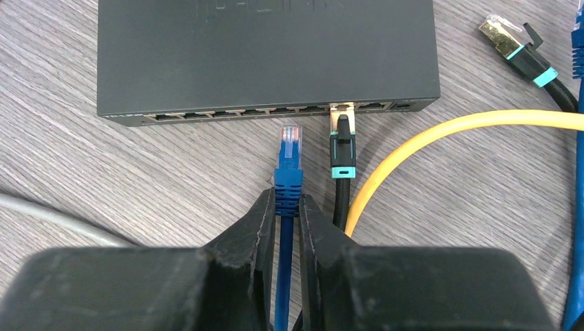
1. Depth reading at the spot at (562, 85)? In cm, please.
roughly 14.6 cm
2. Please estimate how far the spot at (562, 85) lies from the spot at (246, 188). In cm, please.
roughly 16.7 cm
3. Find the distance between the spot at (173, 176) and the camera. In cm, please.
roughly 16.1 cm
4. Report the depth value at the spot at (246, 188). In cm, please.
roughly 15.9 cm
